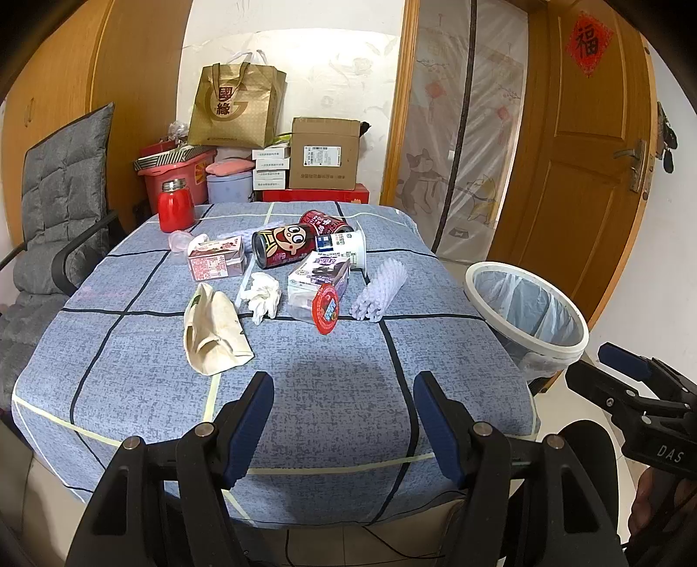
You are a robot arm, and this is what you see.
- The white foam sleeve vs the cartoon-printed can, which is nearer the lens?
= white foam sleeve
- What width must the gripper clear to close on the white foam sleeve? (in centimetres) Roughly is fine.
= 3
- Which is nearest the camera out of the pink carton at 216,264 and the white tissue wad?
= white tissue wad
- What distance separates the blue checked cloth from the camera? (in centimetres) Roughly is fine.
= 21
